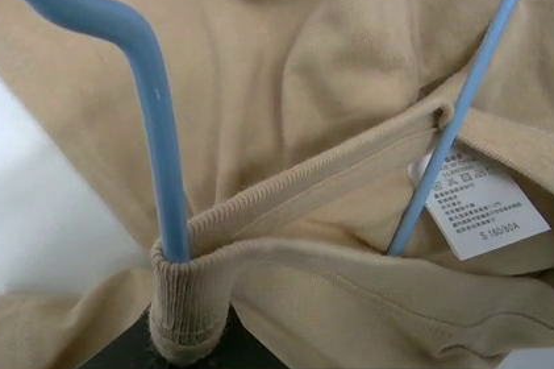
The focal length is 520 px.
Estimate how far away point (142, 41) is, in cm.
9.5
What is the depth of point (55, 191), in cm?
20.2
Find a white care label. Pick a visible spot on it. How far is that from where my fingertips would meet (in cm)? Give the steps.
Where the fingertips would meet: at (196, 298), depth ≈ 14.9 cm
White care label: at (479, 207), depth ≈ 14.8 cm
Forward = object depth - fingertip depth = 14.8 - 14.9 = -0.1 cm
Right of the fingertips ≈ 8.2 cm
Down from the fingertips ≈ -2.6 cm
Distance = √(forward² + right² + down²) = √((-0.1)² + 8.2² + (-2.6)²) = 8.6 cm
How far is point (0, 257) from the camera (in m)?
0.213
